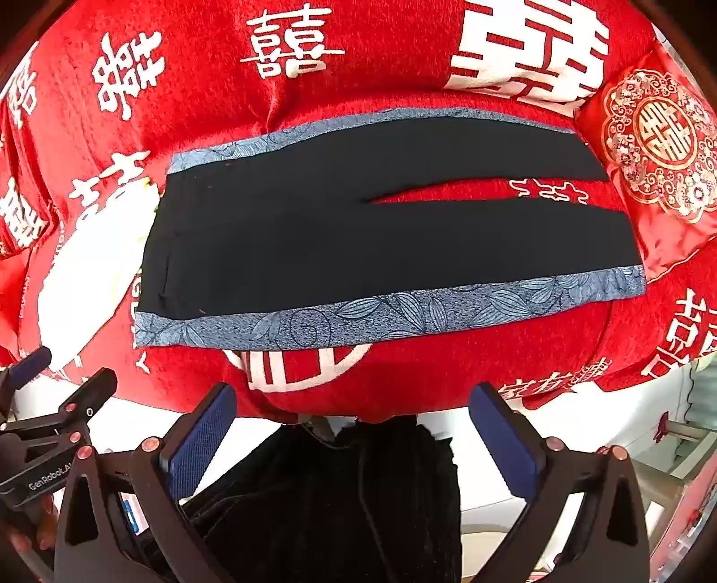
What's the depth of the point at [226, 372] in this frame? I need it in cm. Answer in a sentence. The photo places the point at [226, 372] at a depth of 35.3 cm.
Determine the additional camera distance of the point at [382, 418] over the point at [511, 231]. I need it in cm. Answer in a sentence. The depth of the point at [382, 418] minus the depth of the point at [511, 231] comes out to 5.6 cm.
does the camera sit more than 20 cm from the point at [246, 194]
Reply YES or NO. YES.
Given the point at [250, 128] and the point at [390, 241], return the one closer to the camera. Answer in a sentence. Between the point at [390, 241] and the point at [250, 128], the nearer to the camera turns out to be the point at [390, 241].
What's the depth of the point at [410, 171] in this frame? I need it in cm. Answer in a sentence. The distance between the lens and the point at [410, 171] is 34.6 cm.
